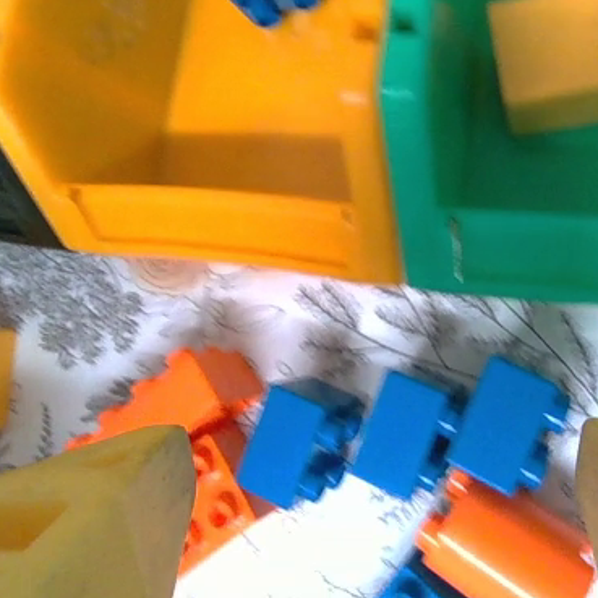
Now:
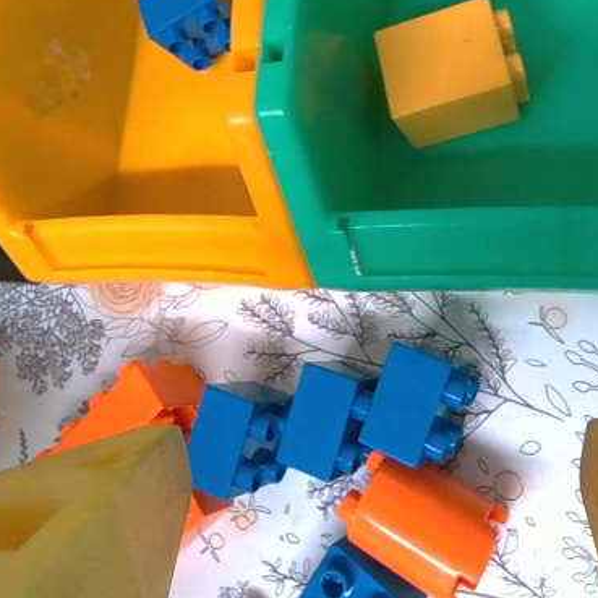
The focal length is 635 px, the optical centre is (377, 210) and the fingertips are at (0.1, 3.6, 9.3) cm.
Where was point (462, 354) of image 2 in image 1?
[550, 366]
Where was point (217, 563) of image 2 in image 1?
[265, 569]
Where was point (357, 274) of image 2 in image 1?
[456, 277]
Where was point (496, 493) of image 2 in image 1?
[579, 520]
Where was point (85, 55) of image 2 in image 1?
[139, 0]
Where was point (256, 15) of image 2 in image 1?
out of view
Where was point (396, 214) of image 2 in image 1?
[516, 216]
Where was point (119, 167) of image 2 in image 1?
[166, 128]
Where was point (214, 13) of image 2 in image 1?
out of view
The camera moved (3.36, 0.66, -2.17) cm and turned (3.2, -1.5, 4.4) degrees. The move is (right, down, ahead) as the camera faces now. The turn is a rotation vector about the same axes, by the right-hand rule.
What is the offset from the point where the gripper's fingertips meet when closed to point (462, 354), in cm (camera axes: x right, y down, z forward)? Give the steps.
In image 1: (550, 366)
Lens distortion: small
Without the rotation = (550, 366) rotated by (-3.2, 1.5, -4.4) degrees = (584, 391)
Shift in x = 584 - 462 = 122 px
Pixels from centre = 584 - 377 = 207 px
Depth = (focal length * move right - pixels from centre * move ahead) / shift = (635 * 3.36 - 207 * (-2.17)) / 122 = (2133.6 - (-449.19)) / 122 = 2582.79 / 122 = 21.2 cm
Right of the camera = (x - centre x) * depth / focal length = (462 - 377) * 21.2 / 635 = 2.8 cm
Down from the camera = (y - centre y) * depth / focal length = (354 - 210) * 21.2 / 635 = 4.8 cm
Offset = (right, down, depth) - fingertips = (2.8, 4.8, 21.2) - (0.1, 3.6, 9.3) = (2.7, 1.2, 11.9) cm
Between the fingers? no
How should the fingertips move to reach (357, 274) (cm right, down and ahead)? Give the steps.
In image 1: (456, 277)
Lens distortion: small
Without the rotation = (456, 277) rotated by (-3.2, 1.5, -4.4) degrees = (480, 306)
Shift in x = 480 - 357 = 123 px
Pixels from centre = 480 - 377 = 103 px
Depth = (focal length * move right - pixels from centre * move ahead) / shift = (635 * 3.36 - 103 * (-2.17)) / 123 = (2133.6 - (-223.51)) / 123 = 2357.11 / 123 = 19.2 cm
Right of the camera = (x - centre x) * depth / focal length = (357 - 377) * 19.2 / 635 = -0.6 cm
Down from the camera = (y - centre y) * depth / focal length = (274 - 210) * 19.2 / 635 = 1.9 cm
Offset = (right, down, depth) - fingertips = (-0.6, 1.9, 19.2) - (0.1, 3.6, 9.3) = (-0.7, -1.7, 9.9) cm
Between the fingers? no
